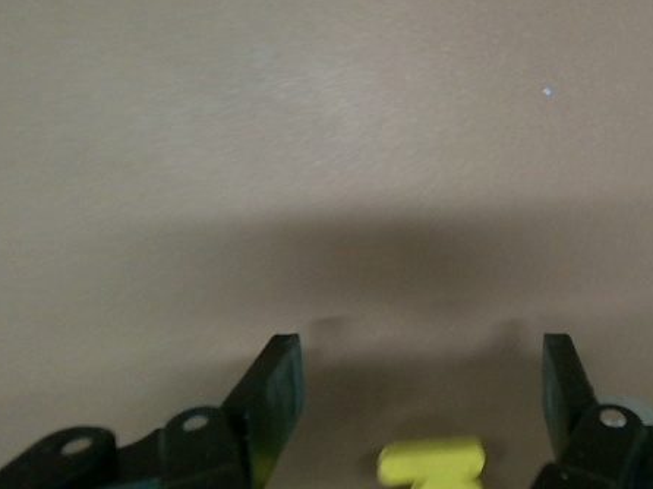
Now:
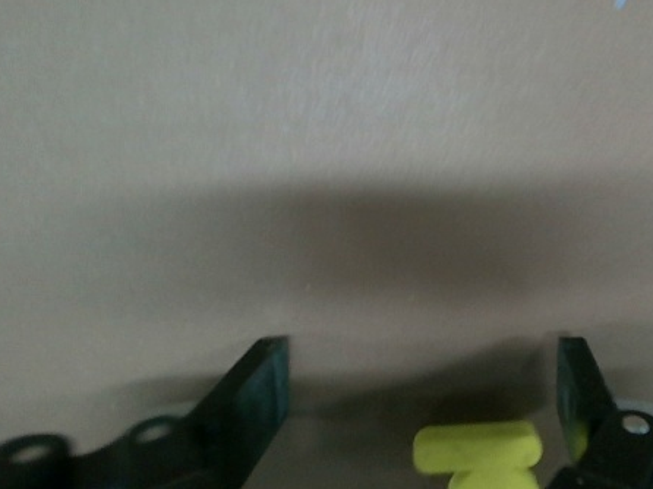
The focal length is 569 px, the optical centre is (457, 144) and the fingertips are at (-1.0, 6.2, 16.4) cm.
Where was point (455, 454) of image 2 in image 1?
[413, 467]
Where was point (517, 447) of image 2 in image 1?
[464, 459]
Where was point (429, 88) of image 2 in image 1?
[398, 146]
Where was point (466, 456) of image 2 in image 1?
[422, 468]
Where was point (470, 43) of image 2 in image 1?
[429, 115]
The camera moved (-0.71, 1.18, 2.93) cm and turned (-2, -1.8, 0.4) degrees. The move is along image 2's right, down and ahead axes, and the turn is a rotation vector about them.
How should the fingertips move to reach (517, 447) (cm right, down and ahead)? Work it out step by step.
Match in image 1: (464, 459)
Lens distortion: small
With the camera's turn undone = (464, 459) rotated by (2, 1.8, -0.4) degrees = (484, 434)
Shift in x = 484 - 517 = -33 px
Pixels from centre = 484 - 457 = 27 px
Depth = (focal length × move right - pixels from centre × move ahead) / shift = (569 × (-0.71) - 27 × 2.93) / (-33) = (-403.99 - 79.11) / (-33) = -483.1 / (-33) = 14.6 cm
Right of the camera = (x - centre x) × depth / focal length = (517 - 457) × 14.6 / 569 = 1.5 cm
Down from the camera = (y - centre y) × depth / focal length = (447 - 144) × 14.6 / 569 = 7.8 cm
From the fingertips = (right, down, depth) - fingertips = (1.5, 7.8, 14.6) - (-1.0, 6.2, 16.4) = (2.5, 1.6, -1.8) cm
Would closing now pinch that exact spot? maybe
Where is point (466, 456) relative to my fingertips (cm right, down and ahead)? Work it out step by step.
Match in image 1: (422, 468)
Lens distortion: small
With the camera's turn undone = (422, 468) rotated by (2, 1.8, -0.4) degrees = (443, 442)
Shift in x = 443 - 466 = -23 px
Pixels from centre = 443 - 457 = -14 px
Depth = (focal length × move right - pixels from centre × move ahead) / shift = (569 × (-0.71) - (-14) × 2.93) / (-23) = (-403.99 - (-41.02)) / (-23) = -362.97 / (-23) = 15.8 cm
Right of the camera = (x - centre x) × depth / focal length = (466 - 457) × 15.8 / 569 = 0.2 cm
Down from the camera = (y - centre y) × depth / focal length = (456 - 144) × 15.8 / 569 = 8.7 cm
From the fingertips = (right, down, depth) - fingertips = (0.2, 8.7, 15.8) - (-1.0, 6.2, 16.4) = (1.2, 2.5, -0.6) cm
Would closing now pinch that exact spot? no
